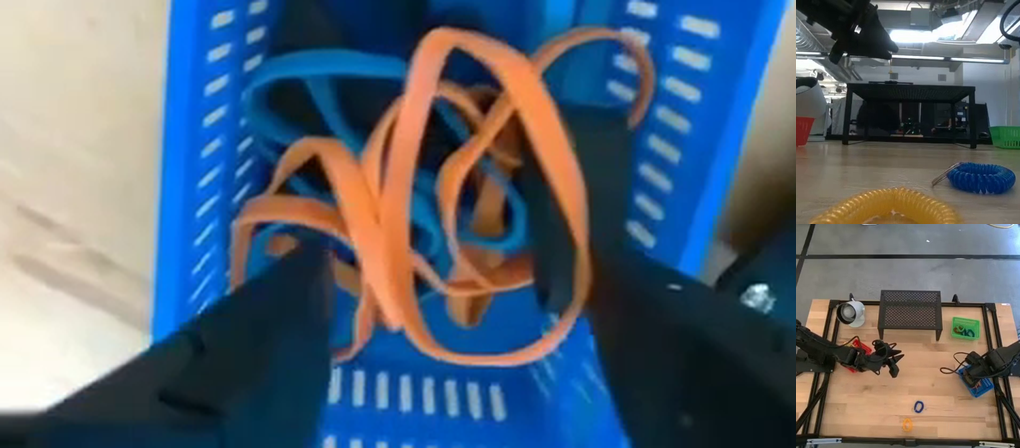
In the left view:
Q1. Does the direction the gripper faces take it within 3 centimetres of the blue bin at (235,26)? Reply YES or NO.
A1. NO

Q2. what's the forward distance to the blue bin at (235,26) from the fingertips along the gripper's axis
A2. 5.5 centimetres

